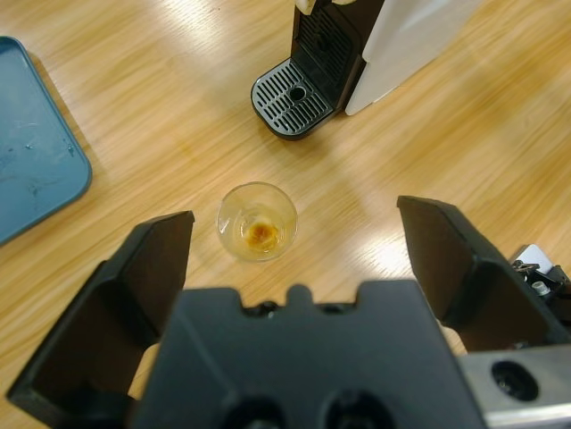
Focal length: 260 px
Input: Is the point at column 34, row 238 or is the point at column 508, row 116 the farther one from the camera? Reply in plain English.
Output: Of the point at column 34, row 238 and the point at column 508, row 116, the one sitting further away is the point at column 508, row 116.
Input: please estimate depth for the tumbler at column 257, row 221
Reply in plain English.
Output: The tumbler at column 257, row 221 is at a depth of 31.4 cm.
Input: What's the depth to the point at column 79, row 121? Reply in plain English.
Output: From the look of it, the point at column 79, row 121 is 30.9 cm from the camera.
Input: Depth reading at the point at column 83, row 34? Reply in plain English.
Output: Relative to the camera, the point at column 83, row 34 sits at a depth of 32.3 cm.
Input: Depth estimate for the point at column 15, row 161, please. Reply in plain English.
Output: The point at column 15, row 161 lies at roughly 29.3 cm from the camera.
Input: What's the depth to the point at column 103, row 52? Reply in plain English.
Output: In camera coordinates, the point at column 103, row 52 has a depth of 32.3 cm.
Input: Quick one: depth of the point at column 404, row 94? Reply in plain English.
Output: The estimated depth of the point at column 404, row 94 from the camera is 35.5 cm.
